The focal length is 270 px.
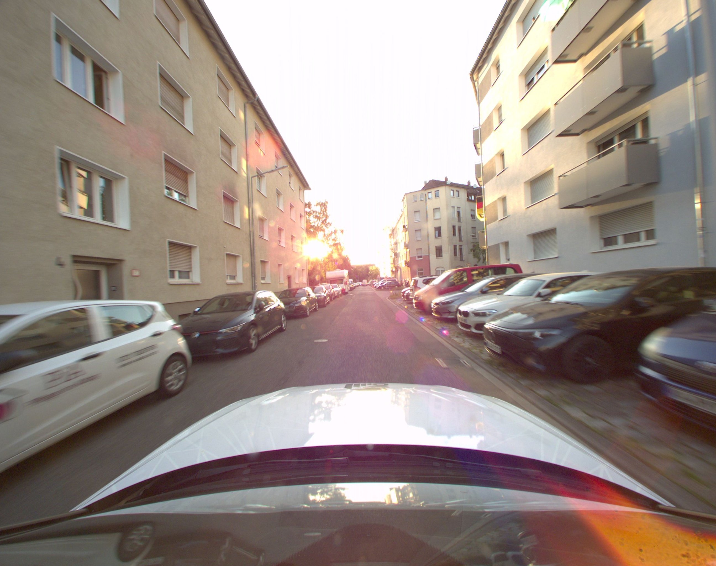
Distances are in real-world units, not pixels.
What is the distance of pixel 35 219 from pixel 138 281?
9.38ft

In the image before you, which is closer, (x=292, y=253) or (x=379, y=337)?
(x=379, y=337)

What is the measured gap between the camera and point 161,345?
12.2 ft

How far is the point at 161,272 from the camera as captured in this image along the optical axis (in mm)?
9169

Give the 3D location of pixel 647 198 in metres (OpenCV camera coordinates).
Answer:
(8.69, -2.49, 8.18)

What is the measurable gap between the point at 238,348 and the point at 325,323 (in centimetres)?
405

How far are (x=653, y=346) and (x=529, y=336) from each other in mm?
1325

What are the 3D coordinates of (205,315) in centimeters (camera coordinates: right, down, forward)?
(-357, 76, 607)

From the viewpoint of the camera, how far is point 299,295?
12720 mm

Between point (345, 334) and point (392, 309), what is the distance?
6.83 m

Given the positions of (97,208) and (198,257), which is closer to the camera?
(97,208)

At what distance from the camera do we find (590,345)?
3.75 metres

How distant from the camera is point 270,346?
6.50 m

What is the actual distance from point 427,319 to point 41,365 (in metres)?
9.10

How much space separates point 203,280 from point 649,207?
1632 centimetres

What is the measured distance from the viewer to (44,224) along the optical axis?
19.2 ft

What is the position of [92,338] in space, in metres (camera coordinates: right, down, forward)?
(-3.02, 0.63, 3.00)

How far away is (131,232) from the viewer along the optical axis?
8015mm

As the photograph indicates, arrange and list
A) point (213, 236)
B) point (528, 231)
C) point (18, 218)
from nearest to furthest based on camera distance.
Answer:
point (18, 218)
point (213, 236)
point (528, 231)

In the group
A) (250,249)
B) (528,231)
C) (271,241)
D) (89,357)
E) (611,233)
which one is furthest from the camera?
(271,241)

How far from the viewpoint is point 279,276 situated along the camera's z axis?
21.8m

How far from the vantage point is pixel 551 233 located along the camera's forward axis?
12.9 m
